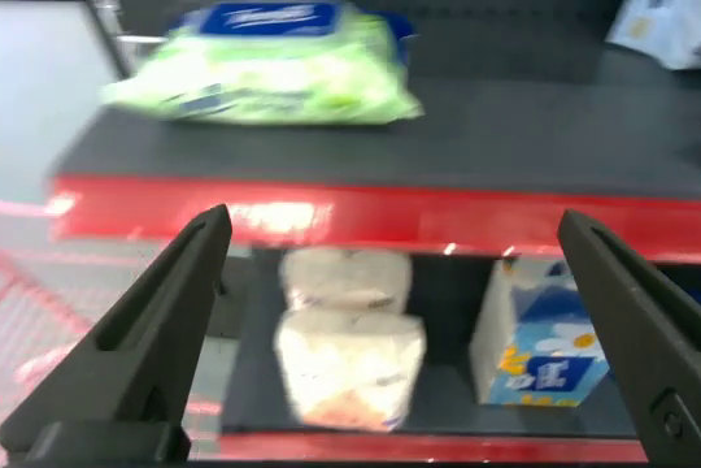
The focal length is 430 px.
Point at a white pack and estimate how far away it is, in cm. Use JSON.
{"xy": [349, 351], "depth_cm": 46.5}
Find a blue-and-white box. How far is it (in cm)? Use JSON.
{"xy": [538, 358], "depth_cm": 49.0}
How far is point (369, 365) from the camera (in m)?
0.459
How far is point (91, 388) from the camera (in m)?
0.070
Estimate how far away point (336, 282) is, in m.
0.517
